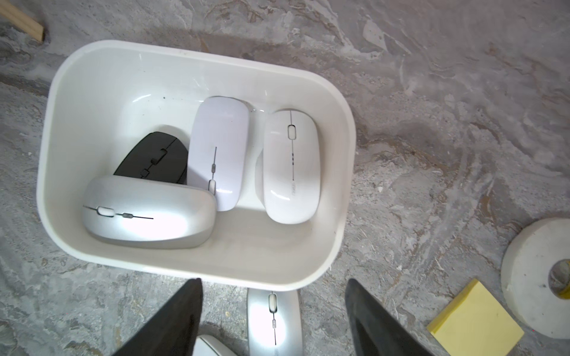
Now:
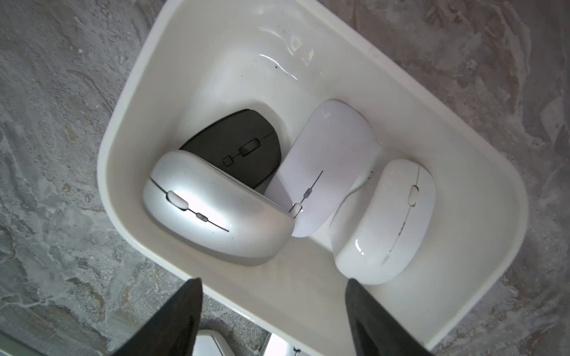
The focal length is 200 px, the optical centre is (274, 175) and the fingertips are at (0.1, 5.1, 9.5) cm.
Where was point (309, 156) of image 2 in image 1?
[203, 141]
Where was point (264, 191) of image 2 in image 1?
[187, 185]
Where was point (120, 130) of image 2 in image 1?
[47, 178]
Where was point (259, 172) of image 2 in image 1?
[174, 171]
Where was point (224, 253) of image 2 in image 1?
[164, 240]
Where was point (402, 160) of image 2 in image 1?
[276, 113]
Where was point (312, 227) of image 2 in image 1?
[235, 196]
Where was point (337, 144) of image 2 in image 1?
[219, 124]
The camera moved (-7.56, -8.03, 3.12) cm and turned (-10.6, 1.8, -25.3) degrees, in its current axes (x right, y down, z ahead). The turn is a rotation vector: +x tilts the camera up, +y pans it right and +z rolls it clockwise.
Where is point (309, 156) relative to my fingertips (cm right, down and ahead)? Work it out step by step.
In image 1: (203, 141)
Lens distortion: small
With the camera's turn undone = (203, 141) rotated by (10.6, -1.8, 25.3) degrees = (223, 70)
Shift in x = 223 - 309 = -86 px
Pixels from centre = 223 - 274 = -51 px
Depth = (focal length * move right - pixels from centre * move ahead) / shift = (200 * (-7.56) - (-51) * 3.12) / (-86) = (-1512 - (-159.12)) / (-86) = -1352.88 / (-86) = 15.7 cm
Right of the camera = (x - centre x) * depth / focal length = (309 - 274) * 15.7 / 200 = 2.7 cm
Down from the camera = (y - centre y) * depth / focal length = (156 - 175) * 15.7 / 200 = -1.5 cm
Offset = (right, down, depth) - fingertips = (2.7, -1.5, 15.7) - (0.1, 5.1, 9.5) = (2.6, -6.6, 6.2) cm
Would the fingertips close on that exact spot? no
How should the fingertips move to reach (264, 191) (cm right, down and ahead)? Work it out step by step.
In image 1: (187, 185)
Lens distortion: small
With the camera's turn undone = (187, 185) rotated by (10.6, -1.8, 25.3) degrees = (190, 108)
Shift in y = 108 - 191 = -83 px
Pixels from centre = 108 - 175 = -67 px
Depth = (focal length * move down - pixels from centre * move ahead) / shift = (200 * (-8.03) - (-67) * 3.12) / (-83) = (-1606 - (-209.04)) / (-83) = -1396.96 / (-83) = 16.8 cm
Right of the camera = (x - centre x) * depth / focal length = (264 - 274) * 16.8 / 200 = -0.8 cm
Down from the camera = (y - centre y) * depth / focal length = (191 - 175) * 16.8 / 200 = 1.3 cm
Offset = (right, down, depth) - fingertips = (-0.8, 1.3, 16.8) - (0.1, 5.1, 9.5) = (-0.9, -3.8, 7.3) cm
Would the fingertips close on that exact spot? no
